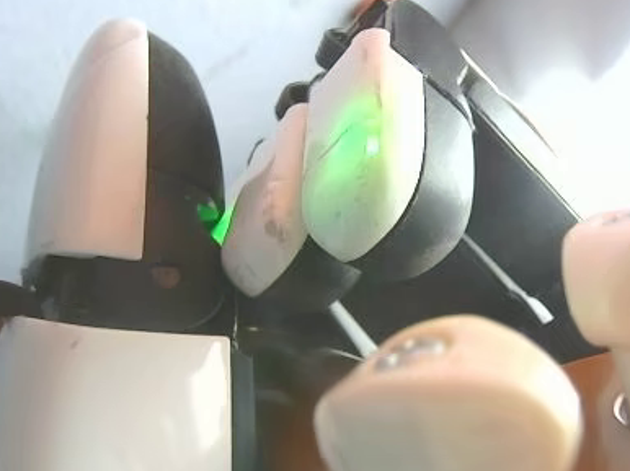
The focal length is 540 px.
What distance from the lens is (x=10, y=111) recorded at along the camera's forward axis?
29.6cm

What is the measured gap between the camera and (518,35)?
0.405 m

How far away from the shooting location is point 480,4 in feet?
1.384

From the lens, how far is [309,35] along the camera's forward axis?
0.366m
